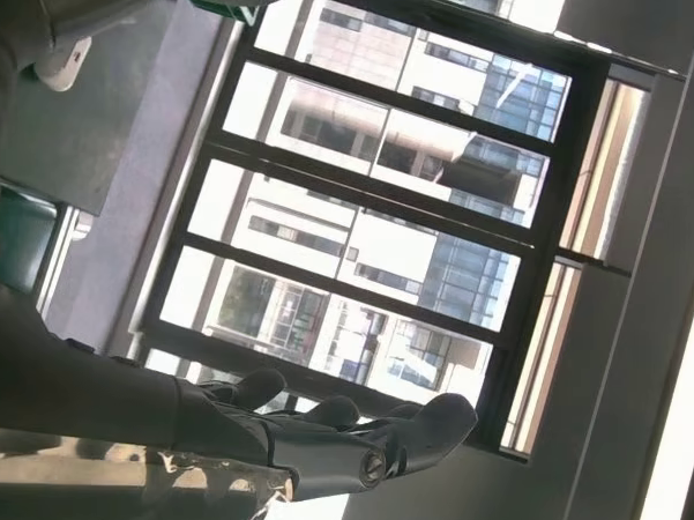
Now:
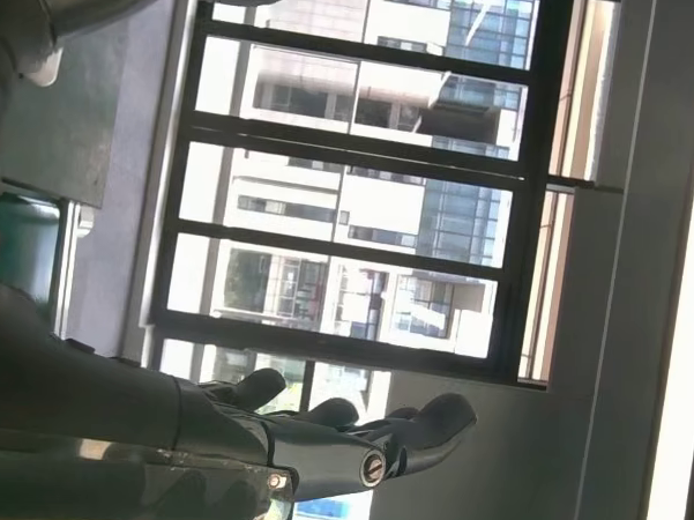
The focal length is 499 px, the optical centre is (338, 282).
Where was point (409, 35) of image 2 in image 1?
[443, 89]
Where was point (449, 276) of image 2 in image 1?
[446, 331]
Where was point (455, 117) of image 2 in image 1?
[477, 174]
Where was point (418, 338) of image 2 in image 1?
[408, 386]
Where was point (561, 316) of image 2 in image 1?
[553, 389]
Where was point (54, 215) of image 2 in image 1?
[52, 214]
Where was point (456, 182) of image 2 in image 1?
[467, 239]
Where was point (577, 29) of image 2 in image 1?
[606, 111]
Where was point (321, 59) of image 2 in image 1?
[354, 99]
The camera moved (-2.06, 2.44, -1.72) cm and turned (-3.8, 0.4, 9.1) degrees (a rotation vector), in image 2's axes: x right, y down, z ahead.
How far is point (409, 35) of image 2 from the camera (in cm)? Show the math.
In image 1: (443, 89)
Lens distortion: small
With the camera's turn undone = (443, 89) rotated by (3.8, -0.4, -9.1) degrees = (407, 36)
Disparity in x = 407 - 409 = -2 px, too small to triangulate
Estimated depth ≈ 280.4 cm
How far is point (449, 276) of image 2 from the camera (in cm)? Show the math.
In image 1: (446, 331)
Lens distortion: small
With the camera's turn undone = (446, 331) rotated by (3.8, -0.4, -9.1) degrees = (446, 281)
Disparity in y = 281 - 276 = 5 px, too small to triangulate
Estimated depth ≈ 276.4 cm
